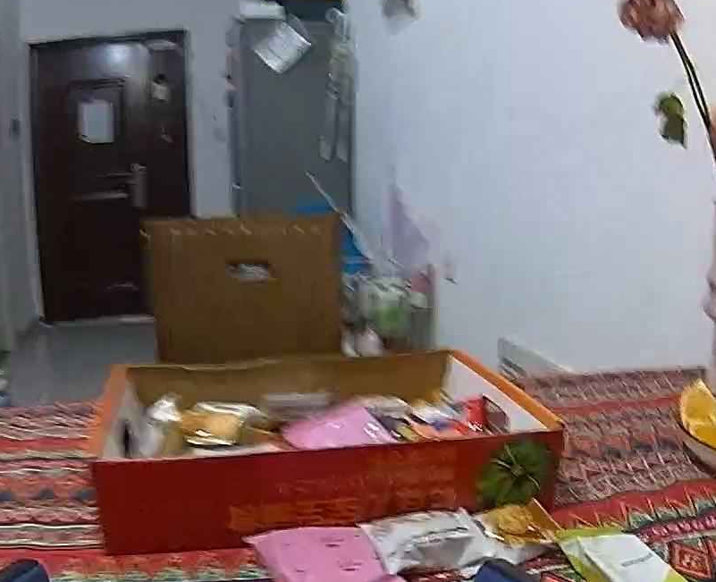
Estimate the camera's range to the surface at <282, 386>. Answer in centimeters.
62.3
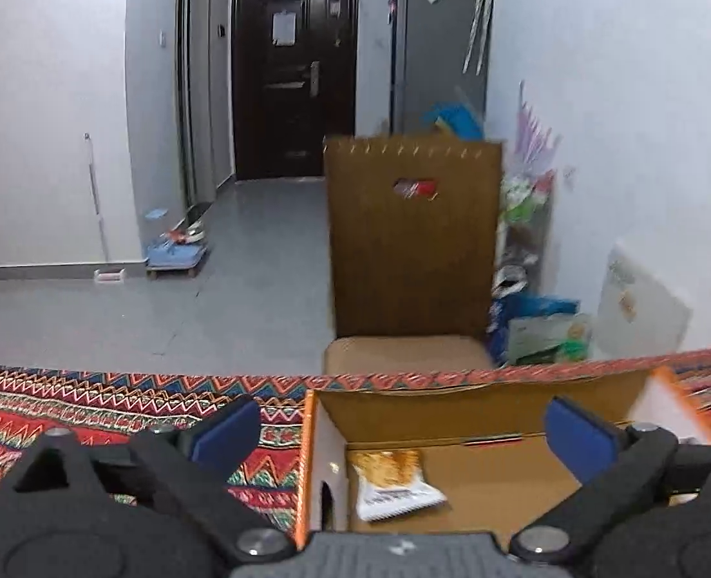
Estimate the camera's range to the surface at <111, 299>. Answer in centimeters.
231.8
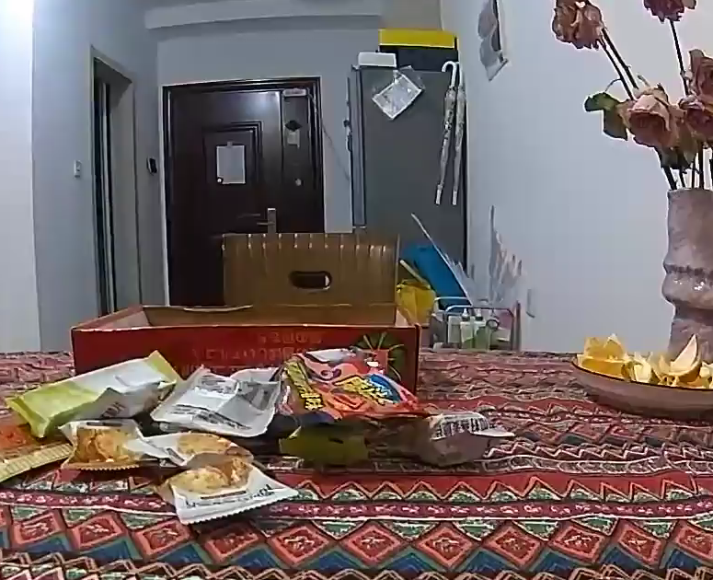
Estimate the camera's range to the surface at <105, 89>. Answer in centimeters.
401.5
